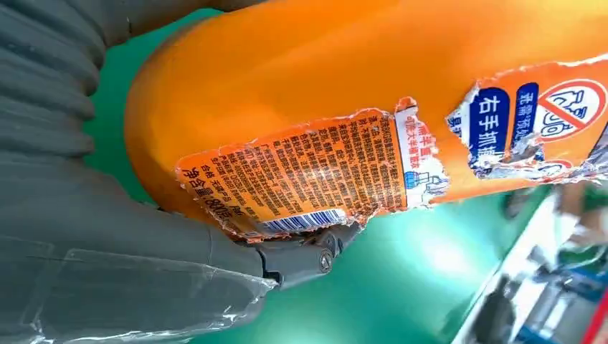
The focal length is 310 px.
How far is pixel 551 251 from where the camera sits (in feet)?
2.38

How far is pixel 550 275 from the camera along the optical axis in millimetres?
744

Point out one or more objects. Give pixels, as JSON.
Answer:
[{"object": "bottle", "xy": [373, 122]}]
